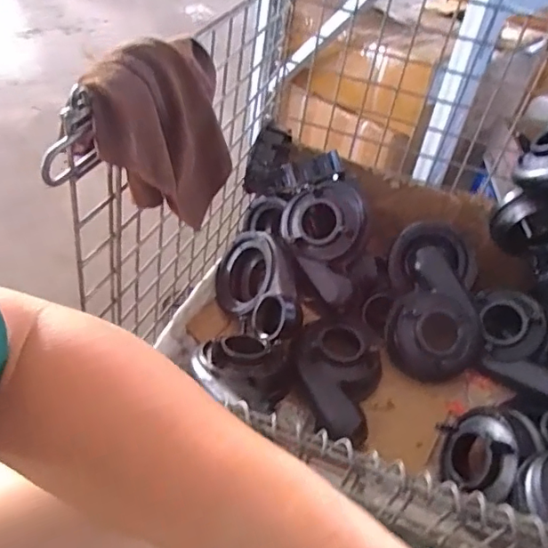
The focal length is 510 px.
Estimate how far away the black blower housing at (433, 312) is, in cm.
85.7
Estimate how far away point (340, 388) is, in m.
0.751
